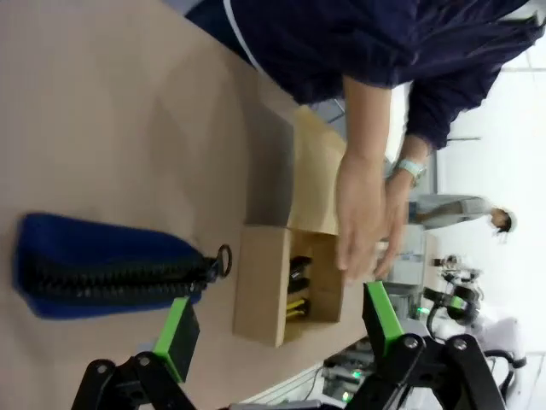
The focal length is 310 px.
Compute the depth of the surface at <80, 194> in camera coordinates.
about 0.279 metres
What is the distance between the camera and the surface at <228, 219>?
about 0.464 metres
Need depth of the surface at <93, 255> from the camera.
about 0.274 metres
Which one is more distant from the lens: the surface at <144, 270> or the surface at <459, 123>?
the surface at <459, 123>
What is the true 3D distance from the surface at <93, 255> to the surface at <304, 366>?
about 0.573 metres
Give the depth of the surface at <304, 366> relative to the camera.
about 0.669 metres
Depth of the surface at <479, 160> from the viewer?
about 3.428 metres
